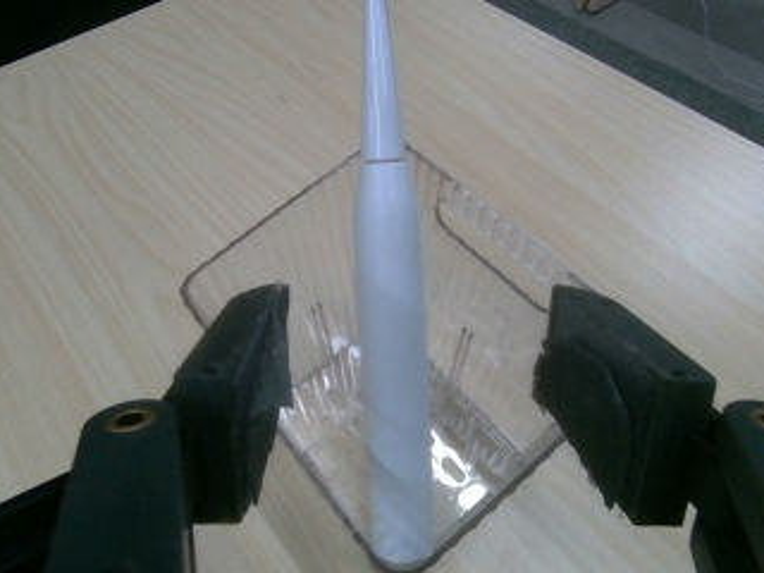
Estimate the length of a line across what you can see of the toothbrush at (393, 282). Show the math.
Physical span ≈ 2.3 cm
Edges: (356, 284), (423, 281)
Apparent span = √((423 - 356)² + (284 - 281)²) = 67 px
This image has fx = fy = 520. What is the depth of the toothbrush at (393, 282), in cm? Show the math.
Depth = focal length × physical span / apparent span = 520 × 2.3 / 67 = 17.9 cm
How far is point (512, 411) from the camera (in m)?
0.229
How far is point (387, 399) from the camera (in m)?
0.180
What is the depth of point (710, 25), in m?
1.351
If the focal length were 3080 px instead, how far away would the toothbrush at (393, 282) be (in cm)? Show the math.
Depth = focal length × physical span / apparent span = 3080 × 2.3 / 67 = 105.7 cm
